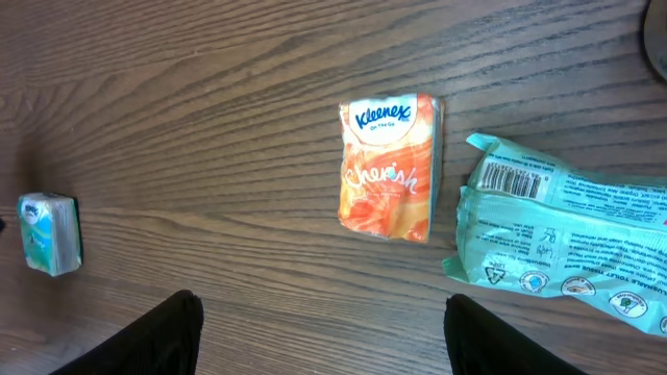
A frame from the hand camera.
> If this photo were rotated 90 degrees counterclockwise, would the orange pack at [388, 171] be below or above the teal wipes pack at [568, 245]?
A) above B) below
B
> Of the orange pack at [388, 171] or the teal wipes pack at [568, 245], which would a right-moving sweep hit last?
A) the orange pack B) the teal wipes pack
B
